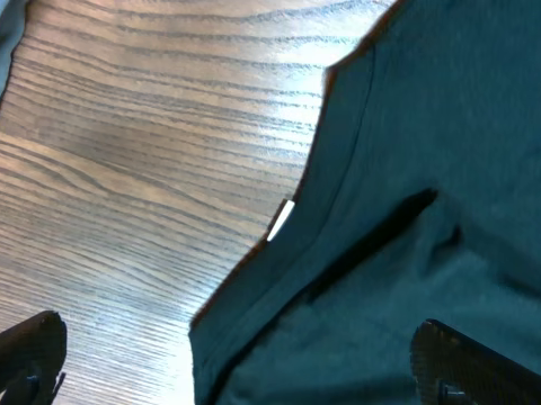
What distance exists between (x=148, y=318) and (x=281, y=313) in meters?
0.081

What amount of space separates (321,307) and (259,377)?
61mm

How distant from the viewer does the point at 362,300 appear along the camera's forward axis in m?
0.224

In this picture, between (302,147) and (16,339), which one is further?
(302,147)

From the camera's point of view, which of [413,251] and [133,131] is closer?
[133,131]

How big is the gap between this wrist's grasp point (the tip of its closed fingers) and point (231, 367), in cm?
15.1

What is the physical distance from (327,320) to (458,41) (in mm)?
167

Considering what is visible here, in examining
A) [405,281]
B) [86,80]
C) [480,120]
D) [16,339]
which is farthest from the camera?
[405,281]

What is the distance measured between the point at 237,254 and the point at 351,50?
0.125m

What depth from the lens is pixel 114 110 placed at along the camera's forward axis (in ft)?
0.607

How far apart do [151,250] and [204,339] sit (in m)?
0.065

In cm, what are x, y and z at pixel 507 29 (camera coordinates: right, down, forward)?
(11.8, -8.6, 19.1)

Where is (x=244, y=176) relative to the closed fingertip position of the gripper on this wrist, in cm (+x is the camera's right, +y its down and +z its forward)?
(-0.6, -4.8, 10.6)

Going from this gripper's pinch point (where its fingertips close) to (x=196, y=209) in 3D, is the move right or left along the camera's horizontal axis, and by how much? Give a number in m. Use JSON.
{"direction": "left", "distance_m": 0.033}

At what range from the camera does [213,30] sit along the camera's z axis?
0.180 metres

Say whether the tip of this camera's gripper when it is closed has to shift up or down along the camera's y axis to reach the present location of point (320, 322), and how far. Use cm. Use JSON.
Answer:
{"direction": "down", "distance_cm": 3.9}

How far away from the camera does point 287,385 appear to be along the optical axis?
23.5 centimetres

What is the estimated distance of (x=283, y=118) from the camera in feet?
0.638

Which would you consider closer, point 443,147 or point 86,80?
point 86,80

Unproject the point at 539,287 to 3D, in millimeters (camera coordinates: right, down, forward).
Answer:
(162, 52, 232)

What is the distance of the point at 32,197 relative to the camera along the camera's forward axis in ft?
0.631

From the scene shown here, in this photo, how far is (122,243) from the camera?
0.669 feet

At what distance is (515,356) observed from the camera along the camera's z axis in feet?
0.798

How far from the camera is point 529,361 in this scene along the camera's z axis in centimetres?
24.5

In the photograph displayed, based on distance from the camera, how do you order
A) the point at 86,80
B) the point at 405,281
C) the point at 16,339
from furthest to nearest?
the point at 405,281 → the point at 86,80 → the point at 16,339

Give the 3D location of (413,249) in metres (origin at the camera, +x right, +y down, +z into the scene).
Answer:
(0.082, 0.027, 0.219)

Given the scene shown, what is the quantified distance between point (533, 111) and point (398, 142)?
7.3 centimetres
